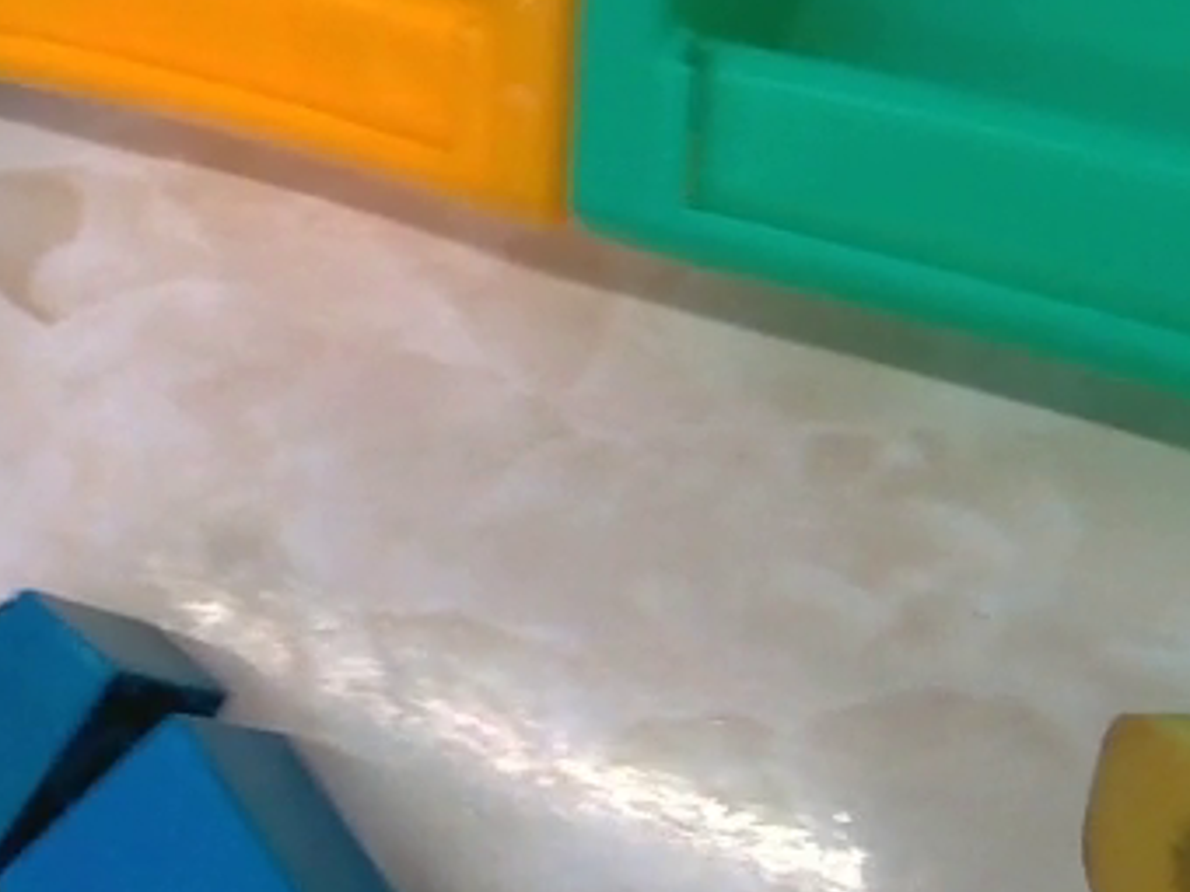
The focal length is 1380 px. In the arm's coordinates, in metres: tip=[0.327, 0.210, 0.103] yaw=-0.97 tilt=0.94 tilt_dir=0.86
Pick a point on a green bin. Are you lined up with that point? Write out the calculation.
Green bin: pixel (1100, 218)
Spot straight below the gripper: (714, 845)
Error right in the picture: about 0.052 m
Error up in the picture: about 0.059 m
Picture right, in the arm's axes = (cos(yaw), sin(yaw)) = (cos(-0.97), sin(-0.97)) = (0.565, -0.825)
Picture up, in the arm's axes = (-sin(yaw), cos(yaw)) = (0.825, 0.565)
Move = error right * picture right + error up * picture up = 0.052 * (0.565, -0.825) + 0.059 * (0.825, 0.565) = (0.078, -0.010) m
New position = tip + move = (0.327, 0.210) + (0.078, -0.010) = (0.405, 0.200) m
Length of the move = sqrt(0.078^2 + (-0.010)^2) = 0.079 m
Lined up (within 0.02 m)? 0.079 >= 0.02, so no
